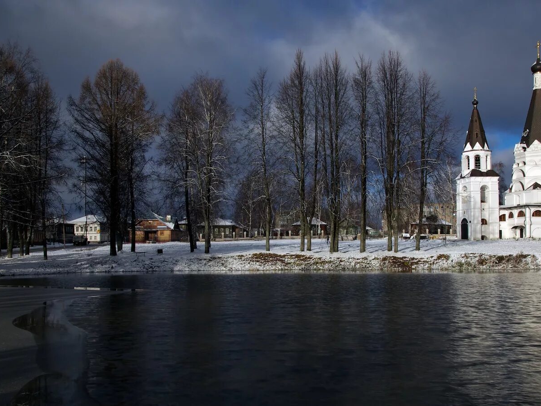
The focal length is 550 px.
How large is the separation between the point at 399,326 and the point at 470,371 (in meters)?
4.43

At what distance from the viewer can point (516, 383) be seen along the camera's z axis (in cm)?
876

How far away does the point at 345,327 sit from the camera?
1412 centimetres

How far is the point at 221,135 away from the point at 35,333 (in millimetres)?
28855

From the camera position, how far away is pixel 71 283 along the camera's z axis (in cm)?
2798

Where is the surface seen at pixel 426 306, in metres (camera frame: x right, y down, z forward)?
(5.07, 3.37, 17.64)

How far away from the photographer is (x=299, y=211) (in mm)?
42099

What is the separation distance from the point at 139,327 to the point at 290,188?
27797 mm

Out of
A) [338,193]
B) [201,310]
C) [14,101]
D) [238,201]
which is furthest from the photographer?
[238,201]

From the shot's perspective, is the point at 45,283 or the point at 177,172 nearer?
the point at 45,283

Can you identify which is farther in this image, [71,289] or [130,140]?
[130,140]

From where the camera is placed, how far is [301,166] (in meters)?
41.2

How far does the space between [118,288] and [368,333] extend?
15.0 meters

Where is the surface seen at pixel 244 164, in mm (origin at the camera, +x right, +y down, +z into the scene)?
(-1987, -2937, 42148)

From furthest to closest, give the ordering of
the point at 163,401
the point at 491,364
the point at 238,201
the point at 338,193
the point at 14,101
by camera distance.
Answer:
the point at 238,201, the point at 338,193, the point at 14,101, the point at 491,364, the point at 163,401

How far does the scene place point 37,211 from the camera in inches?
1624

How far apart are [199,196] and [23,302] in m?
22.9

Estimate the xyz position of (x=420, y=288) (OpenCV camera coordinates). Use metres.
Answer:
(6.51, 3.71, 23.54)

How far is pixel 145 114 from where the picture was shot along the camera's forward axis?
41.3 meters

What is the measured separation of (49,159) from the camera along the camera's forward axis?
42414 mm

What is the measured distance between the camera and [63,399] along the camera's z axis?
833 centimetres

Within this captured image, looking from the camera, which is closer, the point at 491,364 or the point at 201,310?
the point at 491,364

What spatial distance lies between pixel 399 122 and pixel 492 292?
2250cm
